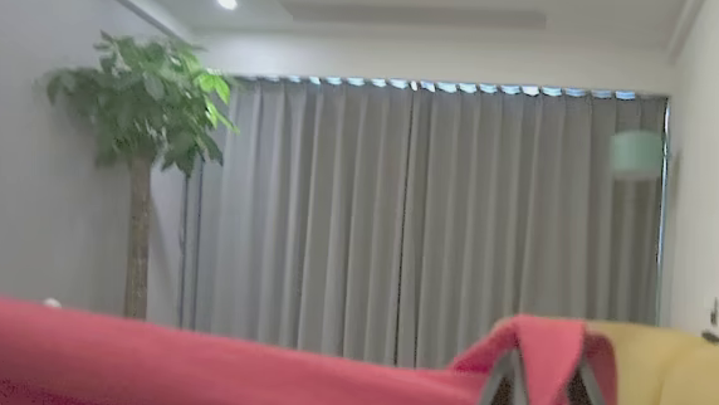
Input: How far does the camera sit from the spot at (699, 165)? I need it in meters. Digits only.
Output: 2.57
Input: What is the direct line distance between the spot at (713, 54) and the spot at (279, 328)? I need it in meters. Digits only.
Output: 2.89
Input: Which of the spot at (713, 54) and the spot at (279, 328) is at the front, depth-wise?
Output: spot at (713, 54)
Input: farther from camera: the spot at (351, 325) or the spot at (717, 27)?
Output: spot at (351, 325)
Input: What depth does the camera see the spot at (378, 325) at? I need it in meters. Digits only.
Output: 3.86
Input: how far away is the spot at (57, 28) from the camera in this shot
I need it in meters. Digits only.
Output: 3.50
